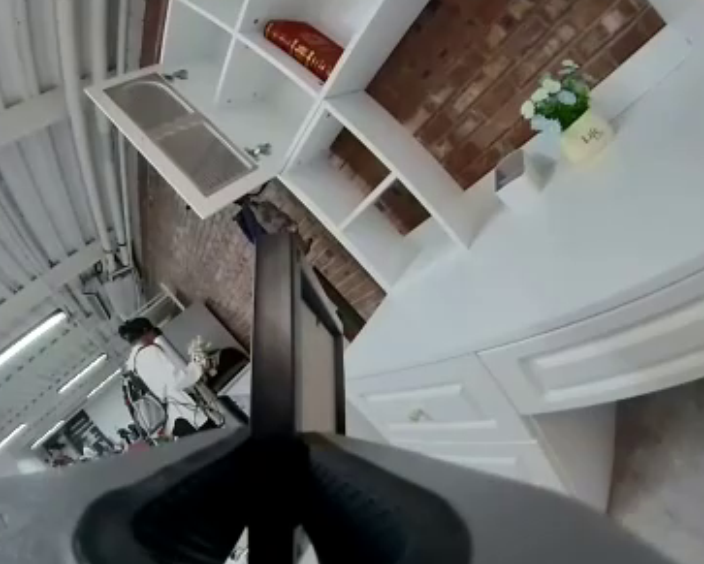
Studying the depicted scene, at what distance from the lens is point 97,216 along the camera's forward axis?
1824 mm

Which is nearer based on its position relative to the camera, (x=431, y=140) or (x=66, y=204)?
(x=431, y=140)

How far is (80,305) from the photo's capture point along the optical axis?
2850mm

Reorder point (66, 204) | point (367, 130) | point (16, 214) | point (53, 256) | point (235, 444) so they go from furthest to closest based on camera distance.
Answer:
1. point (53, 256)
2. point (66, 204)
3. point (16, 214)
4. point (367, 130)
5. point (235, 444)

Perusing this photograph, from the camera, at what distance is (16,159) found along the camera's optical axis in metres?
1.11

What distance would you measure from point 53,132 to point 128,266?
1.94 m

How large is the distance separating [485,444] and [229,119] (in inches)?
44.88

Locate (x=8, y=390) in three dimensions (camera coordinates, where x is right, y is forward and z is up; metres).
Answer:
(-4.818, 2.229, -1.615)

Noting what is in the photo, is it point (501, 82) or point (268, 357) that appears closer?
point (268, 357)

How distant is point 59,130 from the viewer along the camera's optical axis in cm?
129.5

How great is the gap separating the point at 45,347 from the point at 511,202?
16.939 feet

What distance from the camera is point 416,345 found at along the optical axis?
55.4cm

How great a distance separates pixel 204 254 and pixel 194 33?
5.356ft

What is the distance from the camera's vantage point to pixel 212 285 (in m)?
2.35

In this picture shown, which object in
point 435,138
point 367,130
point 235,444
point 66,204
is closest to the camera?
point 235,444

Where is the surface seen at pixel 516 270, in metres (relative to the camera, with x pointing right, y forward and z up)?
(0.283, 0.497, 0.021)

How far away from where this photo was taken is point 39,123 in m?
0.98

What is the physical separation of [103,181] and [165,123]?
169.0cm

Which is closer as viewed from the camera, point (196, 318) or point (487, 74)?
point (487, 74)

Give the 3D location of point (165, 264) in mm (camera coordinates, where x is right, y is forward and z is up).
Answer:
(-1938, 2665, 201)

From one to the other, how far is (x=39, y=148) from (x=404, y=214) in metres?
2.47

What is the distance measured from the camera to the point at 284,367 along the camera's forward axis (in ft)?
0.33

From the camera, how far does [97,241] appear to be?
253.1cm
